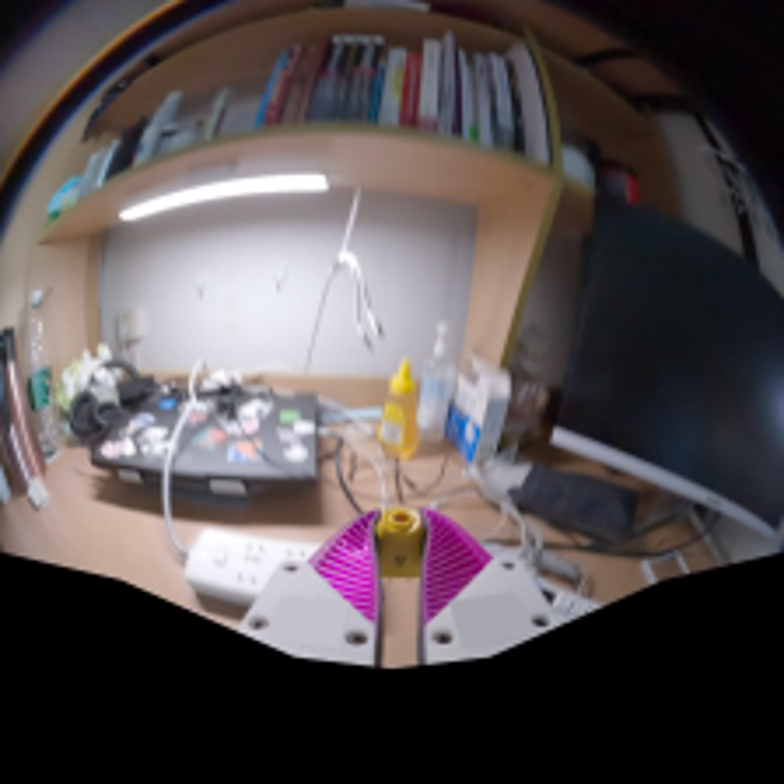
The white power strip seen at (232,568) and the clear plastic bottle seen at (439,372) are 41.8 centimeters apart.
